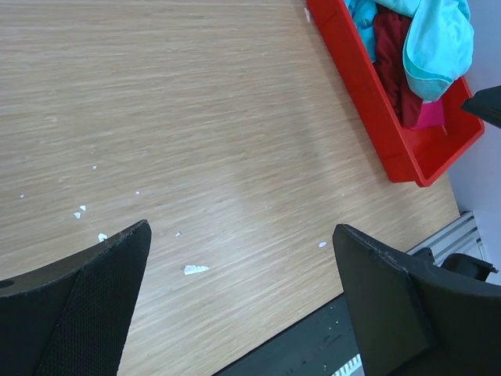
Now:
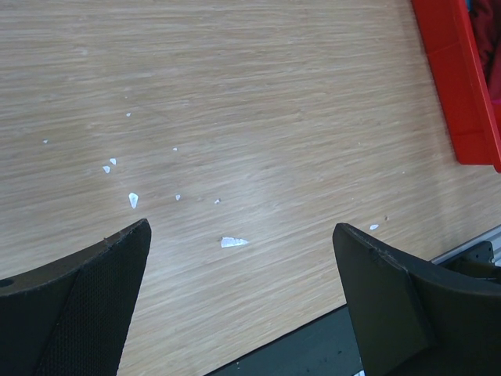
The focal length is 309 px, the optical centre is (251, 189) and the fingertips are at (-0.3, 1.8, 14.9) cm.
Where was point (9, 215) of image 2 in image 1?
out of view
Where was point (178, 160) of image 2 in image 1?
[140, 202]
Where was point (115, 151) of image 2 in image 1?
[84, 199]
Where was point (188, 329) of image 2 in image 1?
[160, 353]
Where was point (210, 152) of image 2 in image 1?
[169, 192]
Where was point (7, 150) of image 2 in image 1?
out of view
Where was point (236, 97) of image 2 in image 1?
[188, 144]
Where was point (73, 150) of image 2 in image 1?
[46, 201]
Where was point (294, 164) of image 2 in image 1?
[244, 196]
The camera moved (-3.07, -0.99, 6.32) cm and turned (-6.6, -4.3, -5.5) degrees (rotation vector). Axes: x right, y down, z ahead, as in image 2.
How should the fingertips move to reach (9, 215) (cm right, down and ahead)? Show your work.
Match in image 1: out of view, so can't triangulate
Estimated depth ≈ 28.2 cm
Right of the camera ≈ -22.5 cm
Down from the camera ≈ 2.3 cm
From the fingertips = (right, down, depth) - fingertips = (-22.5, 2.3, 28.2) - (-0.3, 1.8, 14.9) = (-22.2, 0.5, 13.3) cm
Between the fingers? no
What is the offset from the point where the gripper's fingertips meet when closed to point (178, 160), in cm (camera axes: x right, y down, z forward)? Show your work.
Match in image 1: (140, 202)
Lens distortion: small
Corrected for the turn = (140, 202) rotated by (6.6, 4.3, 5.5) degrees = (166, 157)
Shift in x = 166 - 178 = -12 px
Pixels from centre = 166 - 251 = -85 px
Depth = (focal length * move right - pixels from centre * move ahead) / shift = (309 * (-3.07) - (-85) * 6.32) / (-12) = (-948.63 - (-537.2)) / (-12) = -411.43 / (-12) = 34.3 cm
Right of the camera = (x - centre x) * depth / focal length = (178 - 251) * 34.3 / 309 = -8.1 cm
Down from the camera = (y - centre y) * depth / focal length = (160 - 189) * 34.3 / 309 = -3.2 cm
From the fingertips = (right, down, depth) - fingertips = (-8.1, -3.2, 34.3) - (-0.3, 1.8, 14.9) = (-7.8, -5.0, 19.4) cm
Between the fingers? no
